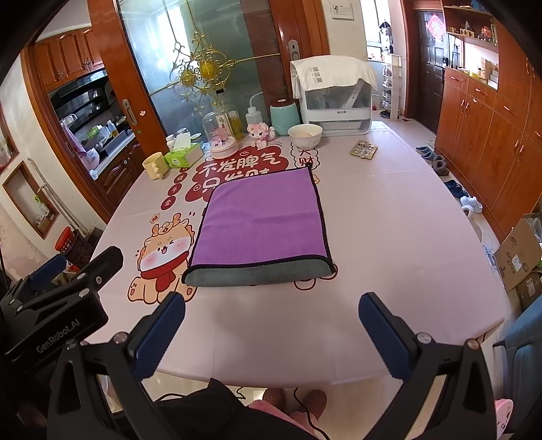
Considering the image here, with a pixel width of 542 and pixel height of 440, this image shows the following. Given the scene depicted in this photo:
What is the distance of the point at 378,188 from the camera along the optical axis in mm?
479

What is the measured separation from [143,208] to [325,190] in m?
0.606

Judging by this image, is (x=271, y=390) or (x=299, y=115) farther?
(x=271, y=390)

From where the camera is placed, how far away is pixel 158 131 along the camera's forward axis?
0.808 meters

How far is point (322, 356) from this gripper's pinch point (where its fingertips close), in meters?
0.229

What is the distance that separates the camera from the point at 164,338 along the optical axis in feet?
0.267

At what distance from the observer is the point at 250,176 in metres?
0.607

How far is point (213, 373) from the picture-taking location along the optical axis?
28.1cm

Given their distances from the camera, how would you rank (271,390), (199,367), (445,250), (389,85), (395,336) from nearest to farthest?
(395,336) < (199,367) < (445,250) < (271,390) < (389,85)

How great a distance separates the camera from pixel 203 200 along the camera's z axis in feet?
1.880

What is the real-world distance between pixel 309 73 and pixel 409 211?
507mm

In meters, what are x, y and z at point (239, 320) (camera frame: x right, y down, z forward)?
(-0.057, 0.154, 0.339)

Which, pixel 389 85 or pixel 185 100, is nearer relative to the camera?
pixel 185 100

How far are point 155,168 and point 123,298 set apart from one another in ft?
1.637

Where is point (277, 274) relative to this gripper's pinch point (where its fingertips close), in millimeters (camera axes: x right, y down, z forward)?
(9, 40, 242)

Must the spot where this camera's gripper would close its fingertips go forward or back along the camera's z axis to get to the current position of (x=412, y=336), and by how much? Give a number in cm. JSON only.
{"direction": "back", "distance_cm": 6.4}

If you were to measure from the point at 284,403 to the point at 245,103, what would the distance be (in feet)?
4.492

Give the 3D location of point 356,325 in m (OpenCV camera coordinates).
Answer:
(0.139, 0.152, 0.294)

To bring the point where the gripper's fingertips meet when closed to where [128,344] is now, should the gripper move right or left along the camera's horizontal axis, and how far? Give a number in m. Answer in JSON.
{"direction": "left", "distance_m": 0.061}

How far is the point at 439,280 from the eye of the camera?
29.8 cm

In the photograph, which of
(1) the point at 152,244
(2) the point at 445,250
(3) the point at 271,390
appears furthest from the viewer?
(3) the point at 271,390

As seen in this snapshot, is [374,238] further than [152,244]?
No

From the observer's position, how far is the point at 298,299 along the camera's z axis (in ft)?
1.135

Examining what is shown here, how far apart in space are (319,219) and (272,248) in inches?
4.75

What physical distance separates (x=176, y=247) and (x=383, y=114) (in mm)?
3334

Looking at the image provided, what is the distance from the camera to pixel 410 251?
35.3cm

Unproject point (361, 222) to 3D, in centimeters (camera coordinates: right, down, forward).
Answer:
(19.6, -2.3, 42.3)
